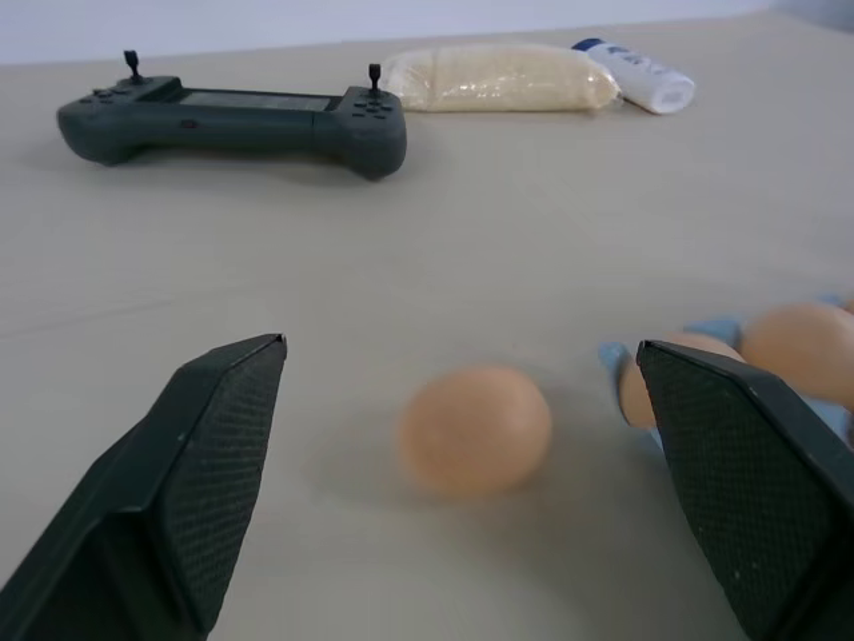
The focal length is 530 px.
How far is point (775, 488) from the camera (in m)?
0.06
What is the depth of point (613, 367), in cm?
17.3
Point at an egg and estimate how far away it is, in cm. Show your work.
Location: (477, 428)
Edge pixels: (399, 451), (550, 413)
Span in pixels = sqrt((550 - 399)^2 + (451 - 413)^2) = 156 px
Actual span ≈ 4.9 cm
Distance from the camera = focal length * actual span / span in pixels = 530 * 4.9 / 156 = 16.6 cm
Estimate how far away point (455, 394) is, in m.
0.16
